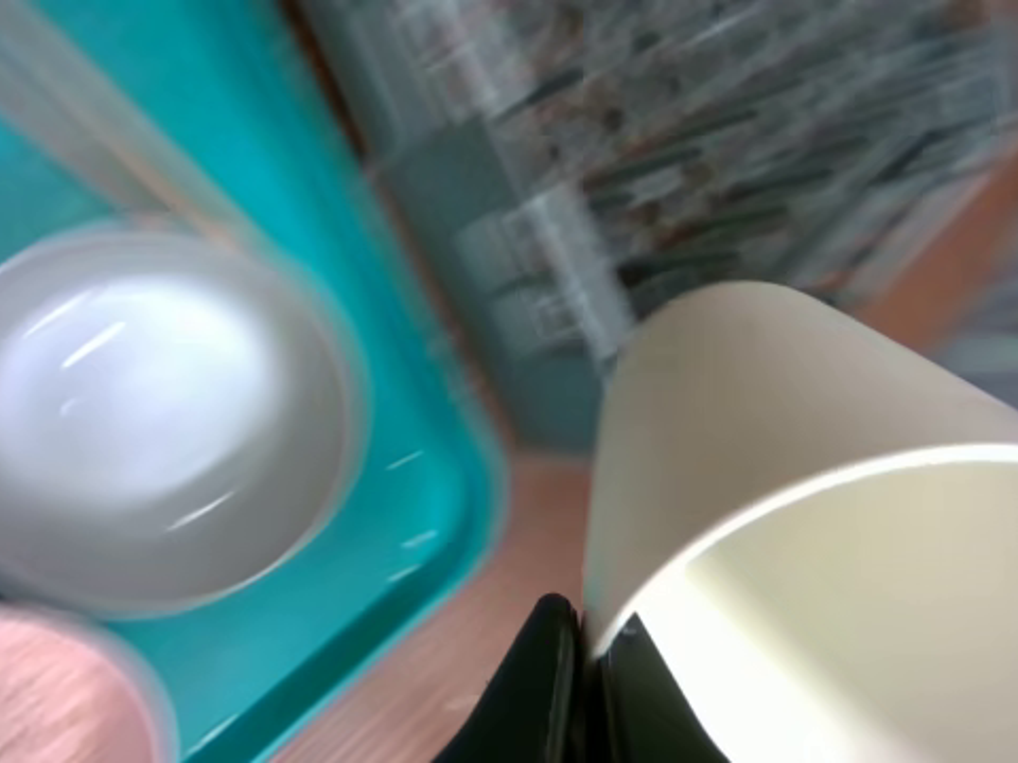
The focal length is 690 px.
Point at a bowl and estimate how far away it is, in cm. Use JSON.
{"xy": [138, 405], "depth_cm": 23.8}
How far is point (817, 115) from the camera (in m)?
0.460
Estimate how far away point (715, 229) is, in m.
0.401
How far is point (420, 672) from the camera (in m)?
0.320
